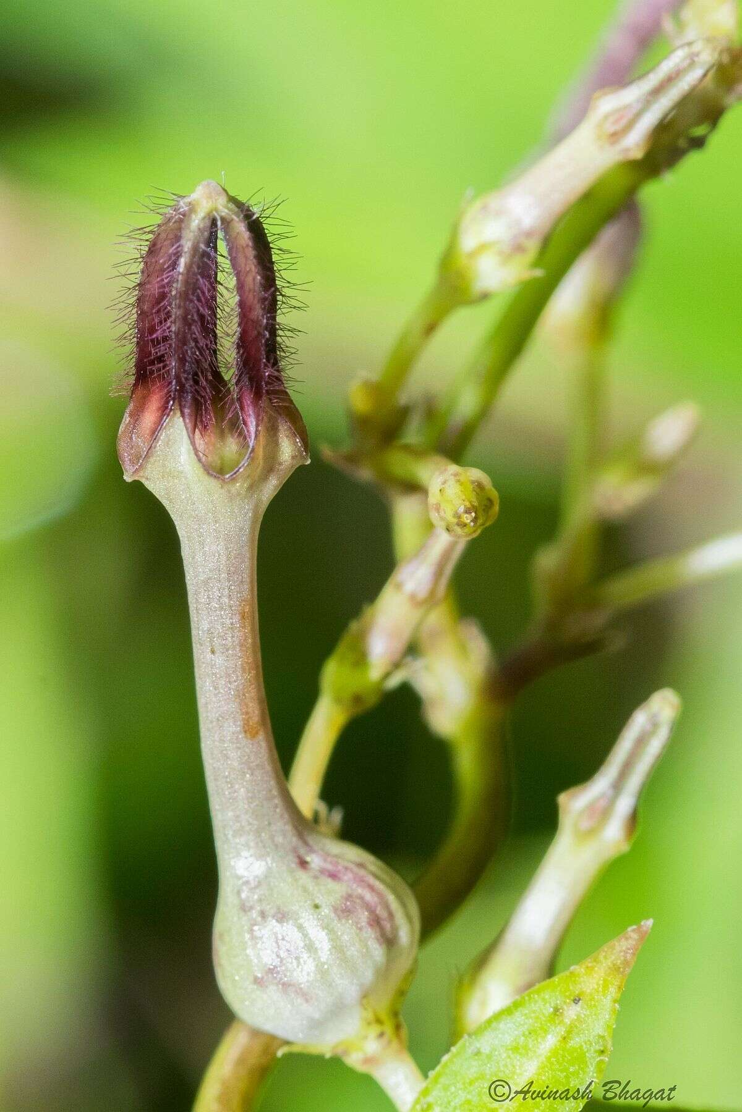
Let me know the depth of the dark maroon flower tip @ 206,335. In mm, please. Leave out the unit.
56
what depth is the small rounded bud @ 462,500 at
In mm, please. Leave out the unit.
55
Depth estimate for the slender flower neck @ 228,631, please. In mm, please. Leave out the unit.
56
